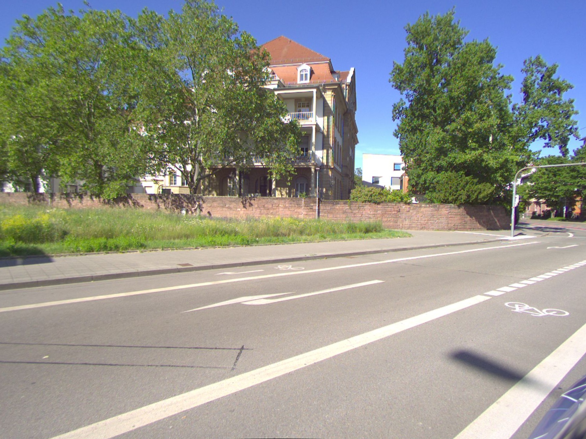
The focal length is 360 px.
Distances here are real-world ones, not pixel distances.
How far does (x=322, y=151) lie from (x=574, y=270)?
33388mm

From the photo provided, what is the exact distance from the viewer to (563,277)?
31.0 feet

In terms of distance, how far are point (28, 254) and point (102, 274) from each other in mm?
3124

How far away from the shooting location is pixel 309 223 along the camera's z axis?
19.6 m

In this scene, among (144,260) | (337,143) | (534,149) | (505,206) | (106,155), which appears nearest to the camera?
(144,260)

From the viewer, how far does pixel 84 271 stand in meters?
8.01

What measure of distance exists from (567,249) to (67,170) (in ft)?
116

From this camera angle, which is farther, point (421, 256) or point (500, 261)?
point (421, 256)

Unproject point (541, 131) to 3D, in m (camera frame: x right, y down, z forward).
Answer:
(21.40, -7.30, 32.00)

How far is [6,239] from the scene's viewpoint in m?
10.3

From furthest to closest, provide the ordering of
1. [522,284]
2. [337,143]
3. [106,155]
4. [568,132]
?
[337,143], [568,132], [106,155], [522,284]

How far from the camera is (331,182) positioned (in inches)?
1665

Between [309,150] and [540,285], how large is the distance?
35988mm

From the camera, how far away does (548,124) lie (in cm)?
3129

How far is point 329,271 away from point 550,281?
17.0ft

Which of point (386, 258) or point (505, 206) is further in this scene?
point (505, 206)

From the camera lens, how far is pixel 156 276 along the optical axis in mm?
8574

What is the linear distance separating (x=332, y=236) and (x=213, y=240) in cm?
657

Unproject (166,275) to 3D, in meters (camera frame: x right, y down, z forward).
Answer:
(-3.03, 1.29, 8.65)

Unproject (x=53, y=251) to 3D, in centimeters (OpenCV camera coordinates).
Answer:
(-671, 86, 999)

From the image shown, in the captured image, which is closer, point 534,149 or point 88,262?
point 88,262

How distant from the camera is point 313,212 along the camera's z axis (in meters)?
30.2

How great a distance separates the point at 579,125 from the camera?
2968 cm
